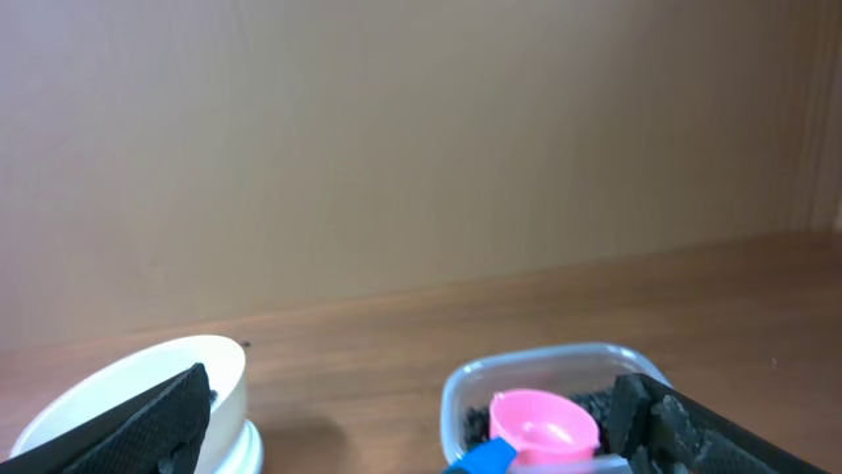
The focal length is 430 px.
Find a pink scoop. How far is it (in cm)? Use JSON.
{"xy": [542, 423], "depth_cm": 31.8}
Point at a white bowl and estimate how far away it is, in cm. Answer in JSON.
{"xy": [232, 448], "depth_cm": 35.2}
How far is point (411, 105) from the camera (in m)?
0.557
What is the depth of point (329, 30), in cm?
52.8
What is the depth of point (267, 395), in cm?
48.6
